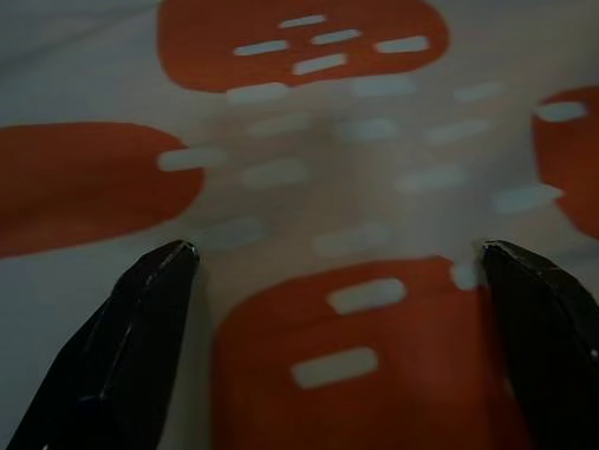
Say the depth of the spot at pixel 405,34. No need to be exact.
The depth is 6 in.
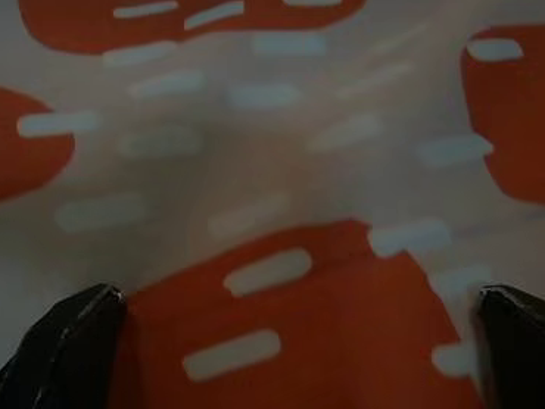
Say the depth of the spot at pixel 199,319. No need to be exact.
The depth is 4 in.
